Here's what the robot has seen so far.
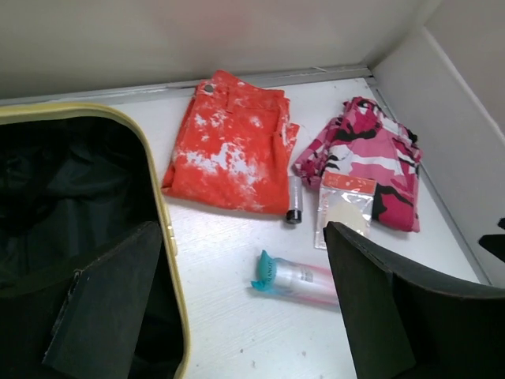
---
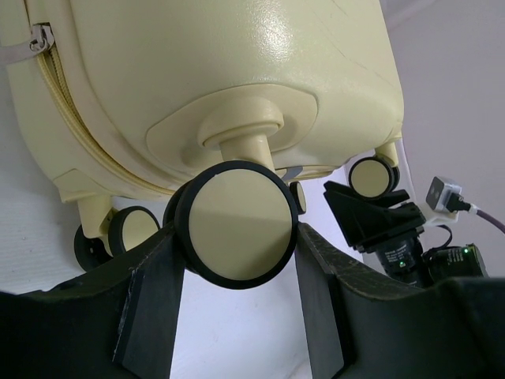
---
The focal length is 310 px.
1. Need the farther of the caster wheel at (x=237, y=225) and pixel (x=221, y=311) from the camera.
Pixel (x=221, y=311)
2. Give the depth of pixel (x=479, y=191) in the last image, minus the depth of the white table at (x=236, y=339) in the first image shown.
24.1 centimetres
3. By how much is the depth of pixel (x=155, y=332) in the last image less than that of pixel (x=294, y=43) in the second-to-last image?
60.1 centimetres
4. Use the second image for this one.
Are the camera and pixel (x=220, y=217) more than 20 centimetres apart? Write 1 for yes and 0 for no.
0
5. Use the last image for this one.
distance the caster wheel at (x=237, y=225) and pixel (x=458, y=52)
89.9 centimetres
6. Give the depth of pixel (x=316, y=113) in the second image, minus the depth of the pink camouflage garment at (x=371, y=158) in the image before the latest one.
-51.2 centimetres
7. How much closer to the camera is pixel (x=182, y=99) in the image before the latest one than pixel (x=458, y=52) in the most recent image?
12.3 centimetres
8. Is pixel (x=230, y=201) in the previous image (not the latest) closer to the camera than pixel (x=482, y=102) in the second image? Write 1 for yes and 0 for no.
1
